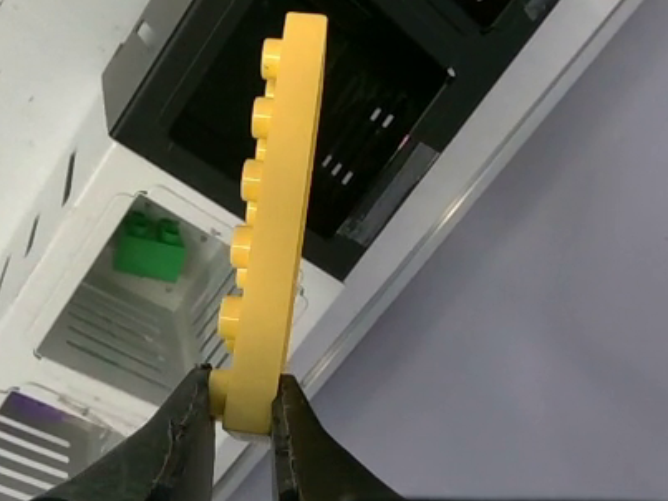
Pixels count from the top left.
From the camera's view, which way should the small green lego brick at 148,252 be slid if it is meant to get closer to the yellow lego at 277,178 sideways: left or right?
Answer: right
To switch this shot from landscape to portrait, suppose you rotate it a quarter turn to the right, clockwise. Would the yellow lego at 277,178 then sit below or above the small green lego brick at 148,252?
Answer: below
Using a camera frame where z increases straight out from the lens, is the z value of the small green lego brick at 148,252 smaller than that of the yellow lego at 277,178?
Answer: no
